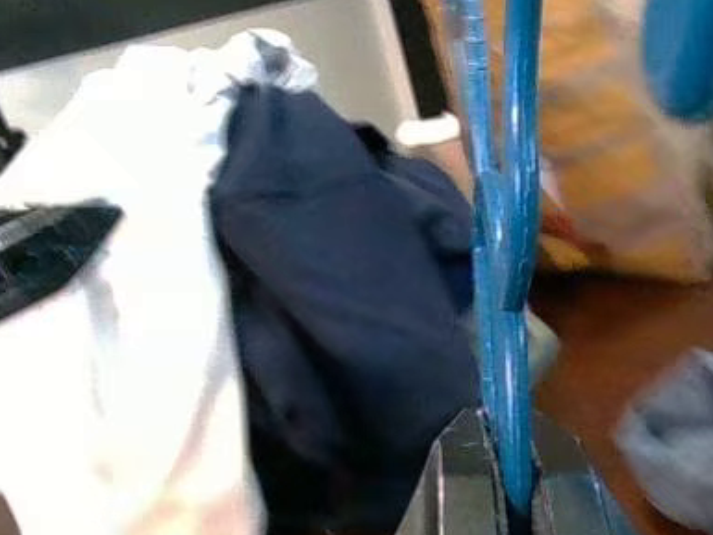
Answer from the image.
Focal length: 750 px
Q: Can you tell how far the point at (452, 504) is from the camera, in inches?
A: Roughly 3.1 in.
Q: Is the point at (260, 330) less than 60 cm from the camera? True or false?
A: True.
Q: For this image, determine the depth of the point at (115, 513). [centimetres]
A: Roughly 37.7 cm.
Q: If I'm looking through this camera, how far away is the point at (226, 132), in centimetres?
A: Roughly 46.5 cm.
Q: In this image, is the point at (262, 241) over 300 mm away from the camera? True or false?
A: True.
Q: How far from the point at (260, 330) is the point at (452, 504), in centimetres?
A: Roughly 32.4 cm.
